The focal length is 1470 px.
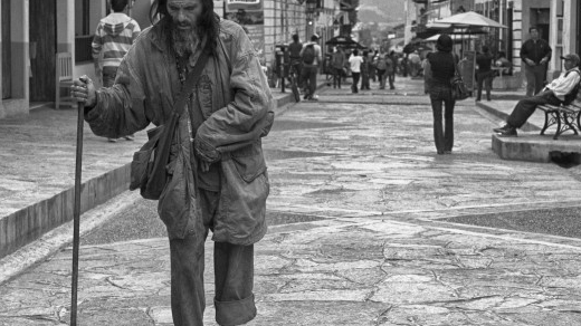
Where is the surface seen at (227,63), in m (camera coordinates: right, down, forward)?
(-0.24, -0.39, 5.79)

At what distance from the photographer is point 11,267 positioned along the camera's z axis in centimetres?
852

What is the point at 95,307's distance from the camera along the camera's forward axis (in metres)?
7.13

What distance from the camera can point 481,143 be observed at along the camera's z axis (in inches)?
761

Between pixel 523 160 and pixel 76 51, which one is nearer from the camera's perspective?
pixel 523 160

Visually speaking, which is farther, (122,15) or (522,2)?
(522,2)

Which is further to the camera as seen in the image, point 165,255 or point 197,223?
point 165,255

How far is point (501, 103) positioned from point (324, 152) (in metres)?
14.8

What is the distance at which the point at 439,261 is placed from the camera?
27.7 ft

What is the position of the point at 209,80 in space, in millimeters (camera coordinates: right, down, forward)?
(-312, -317, 5760)

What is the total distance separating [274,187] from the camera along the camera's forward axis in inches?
510

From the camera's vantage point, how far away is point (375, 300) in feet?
23.6

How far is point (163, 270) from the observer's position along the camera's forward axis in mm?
8200

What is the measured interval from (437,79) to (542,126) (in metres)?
3.56

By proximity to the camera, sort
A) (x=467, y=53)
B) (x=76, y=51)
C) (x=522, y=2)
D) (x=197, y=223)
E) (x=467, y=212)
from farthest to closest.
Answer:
(x=522, y=2) > (x=467, y=53) > (x=76, y=51) > (x=467, y=212) > (x=197, y=223)

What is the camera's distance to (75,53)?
79.4 feet

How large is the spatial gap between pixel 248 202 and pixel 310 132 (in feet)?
51.6

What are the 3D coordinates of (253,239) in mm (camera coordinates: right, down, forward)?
(-145, 298, 5758)

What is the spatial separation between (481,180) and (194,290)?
812 cm

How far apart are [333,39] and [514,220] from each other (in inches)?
1545

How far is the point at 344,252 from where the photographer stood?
8784 mm

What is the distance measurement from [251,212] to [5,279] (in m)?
2.75

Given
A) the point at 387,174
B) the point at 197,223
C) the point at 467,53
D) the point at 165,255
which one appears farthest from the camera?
the point at 467,53
